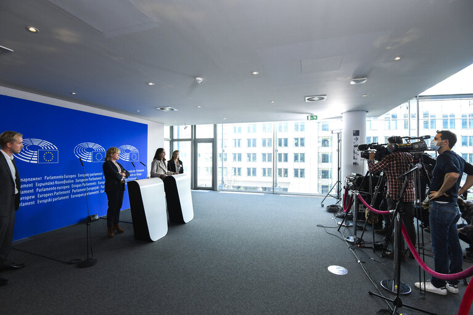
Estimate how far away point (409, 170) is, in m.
1.948
